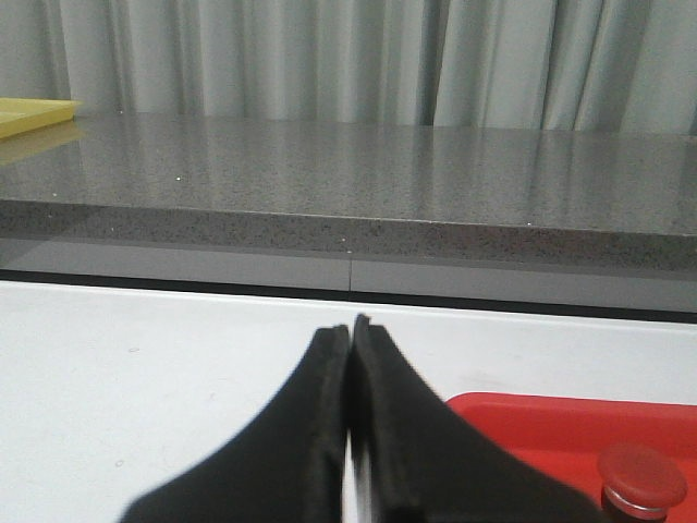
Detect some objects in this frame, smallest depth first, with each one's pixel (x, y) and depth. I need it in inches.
red plastic tray: [563, 438]; 14.6 in
yellow tray: [16, 116]; 37.0 in
gray curtain: [625, 65]; 43.1 in

